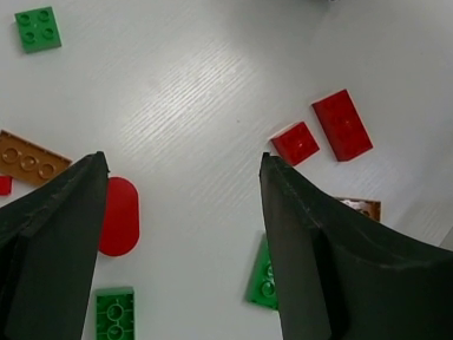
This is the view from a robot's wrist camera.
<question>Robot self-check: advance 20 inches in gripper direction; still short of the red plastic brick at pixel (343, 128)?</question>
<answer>no</answer>
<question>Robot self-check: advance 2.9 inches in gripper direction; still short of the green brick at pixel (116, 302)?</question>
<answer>no</answer>
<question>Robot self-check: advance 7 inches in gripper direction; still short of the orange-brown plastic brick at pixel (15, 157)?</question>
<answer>no</answer>
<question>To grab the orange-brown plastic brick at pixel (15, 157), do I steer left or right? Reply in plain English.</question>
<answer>Relative to the gripper, the orange-brown plastic brick at pixel (15, 157) is on the left.</answer>
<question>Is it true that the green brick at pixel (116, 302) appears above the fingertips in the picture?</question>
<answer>No.</answer>
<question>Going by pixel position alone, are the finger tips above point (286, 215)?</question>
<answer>Yes.</answer>
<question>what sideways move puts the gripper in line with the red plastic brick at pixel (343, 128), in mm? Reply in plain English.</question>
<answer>Relative to the jaws, the side-to-side position of the red plastic brick at pixel (343, 128) is 144 millimeters right.</answer>
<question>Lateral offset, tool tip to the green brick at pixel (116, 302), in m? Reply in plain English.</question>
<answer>Measured sideways from the fingers, the position of the green brick at pixel (116, 302) is 0.063 meters left.</answer>
